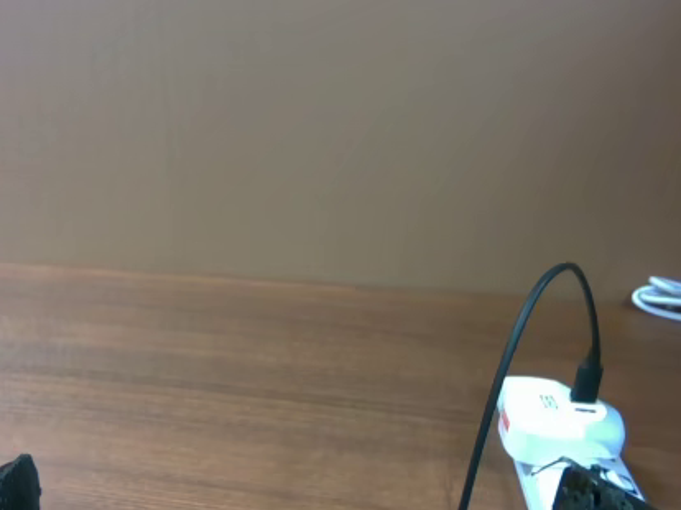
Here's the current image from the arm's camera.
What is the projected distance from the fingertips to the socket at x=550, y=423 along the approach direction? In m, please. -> About 0.196 metres
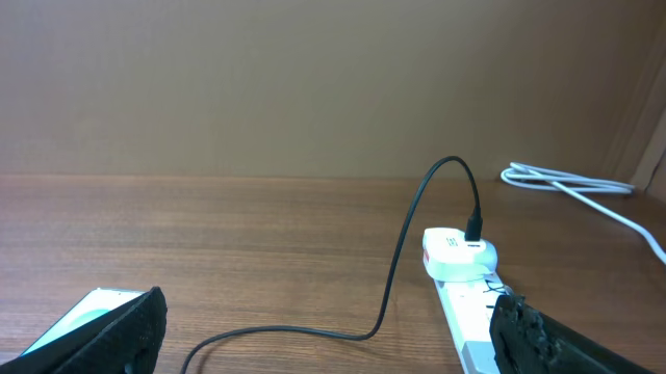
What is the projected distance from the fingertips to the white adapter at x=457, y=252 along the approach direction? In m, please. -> About 0.211 metres
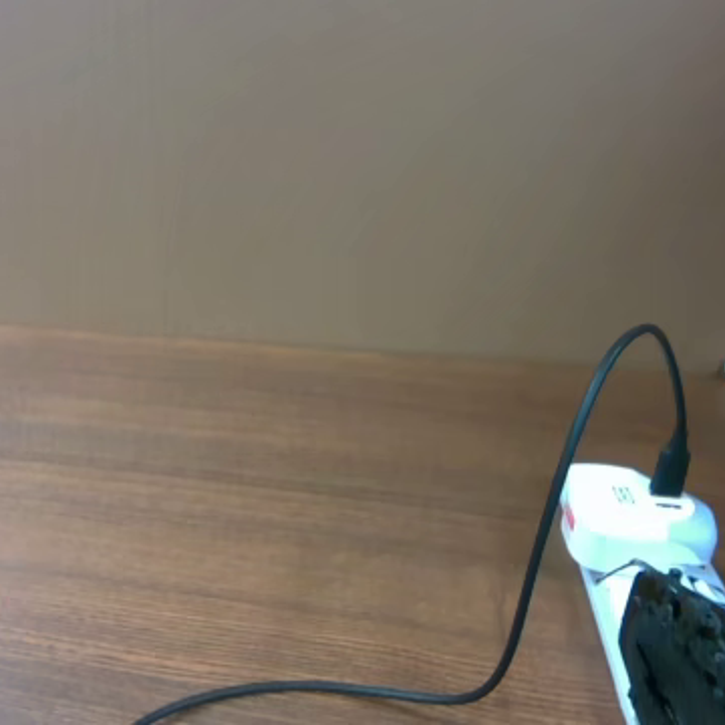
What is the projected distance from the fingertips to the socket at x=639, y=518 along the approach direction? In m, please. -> About 0.195 metres
